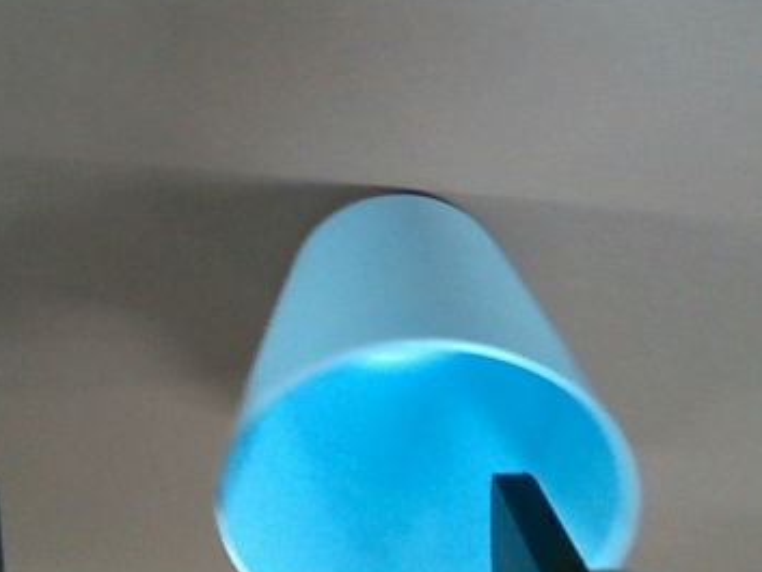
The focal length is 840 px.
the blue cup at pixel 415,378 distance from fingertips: 8 cm
